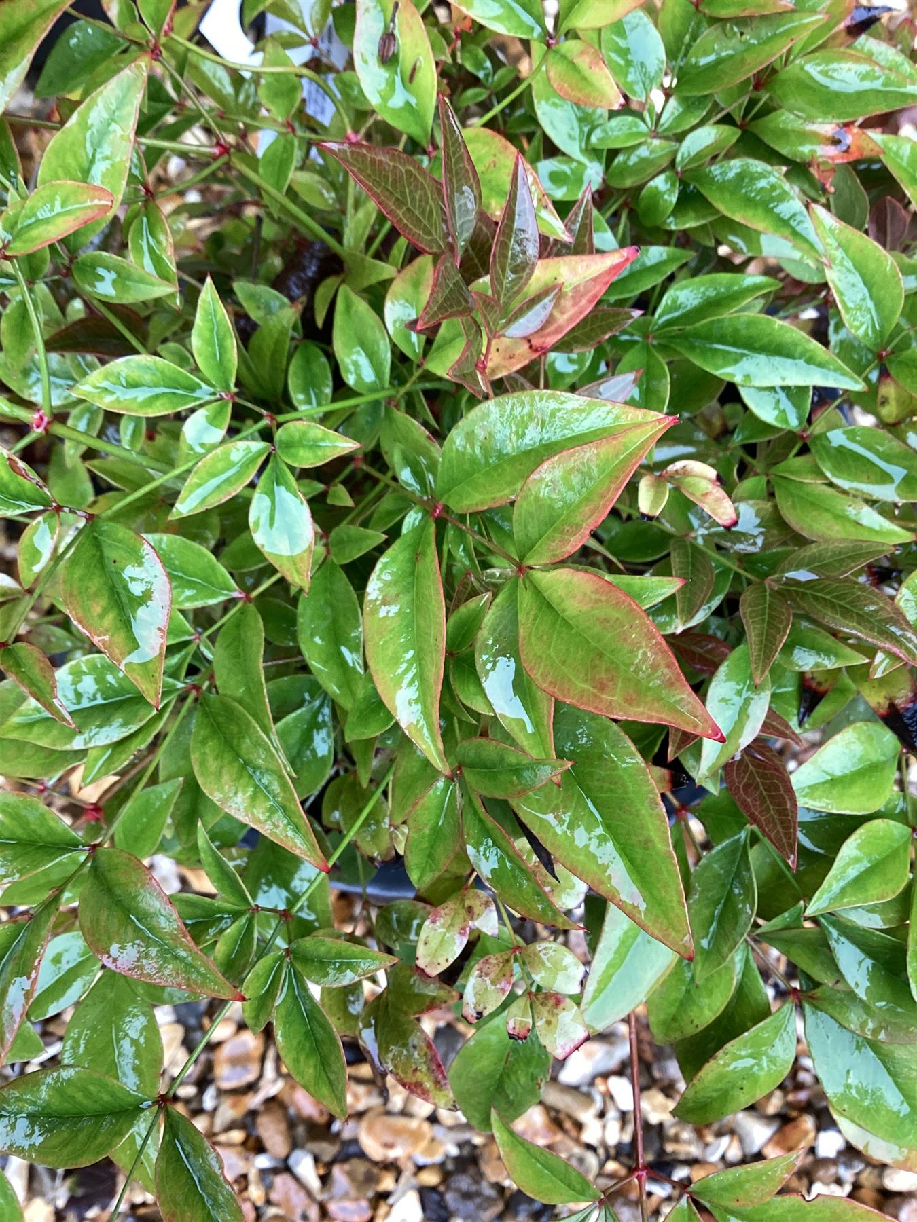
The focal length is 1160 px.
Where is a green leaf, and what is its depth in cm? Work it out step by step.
Location: (409, 635)
Endpoints: (403, 535), (439, 770)
Size in the image = √((439 − 403)² + (770 − 535)²) = 238 px
True size ≈ 4.8 cm
Distance from the camera = focal length × true size ÷ size in the image = 1160 × 4.8 ÷ 238 = 23.4 cm
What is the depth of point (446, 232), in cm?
23.7
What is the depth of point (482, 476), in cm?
23.4
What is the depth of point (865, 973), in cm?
28.8
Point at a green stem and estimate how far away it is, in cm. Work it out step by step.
Location: (37, 336)
Endpoints: (16, 259), (49, 415)
Size in the image = √((49 − 16)² + (415 − 259)²) = 159 px
True size ≈ 3.2 cm
Distance from the camera = focal length × true size ÷ size in the image = 1160 × 3.2 ÷ 159 = 23.3 cm
